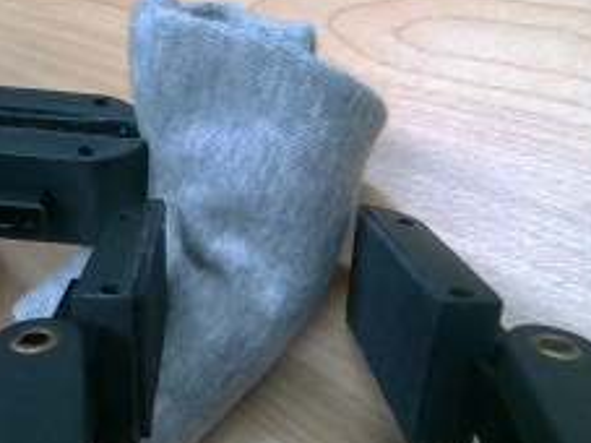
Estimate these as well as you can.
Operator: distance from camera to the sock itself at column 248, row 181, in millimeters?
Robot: approximately 87mm
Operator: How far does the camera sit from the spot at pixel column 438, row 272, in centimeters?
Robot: approximately 7.5cm
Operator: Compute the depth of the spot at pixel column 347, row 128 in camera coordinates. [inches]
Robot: approximately 3.5in
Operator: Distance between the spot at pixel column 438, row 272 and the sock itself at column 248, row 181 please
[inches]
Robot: approximately 1.2in
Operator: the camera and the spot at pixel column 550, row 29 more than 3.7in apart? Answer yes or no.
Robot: yes
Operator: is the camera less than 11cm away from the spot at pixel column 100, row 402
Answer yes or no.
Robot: yes
